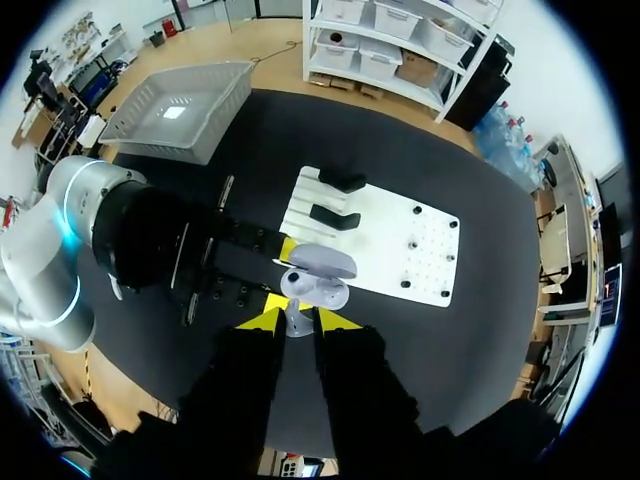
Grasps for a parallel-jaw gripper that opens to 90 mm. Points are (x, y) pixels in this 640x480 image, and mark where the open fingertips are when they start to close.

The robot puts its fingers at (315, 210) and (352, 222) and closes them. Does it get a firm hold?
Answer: No

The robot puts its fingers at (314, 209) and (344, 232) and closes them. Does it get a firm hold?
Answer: No

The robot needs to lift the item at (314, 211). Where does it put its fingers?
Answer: [[328, 235], [335, 208]]

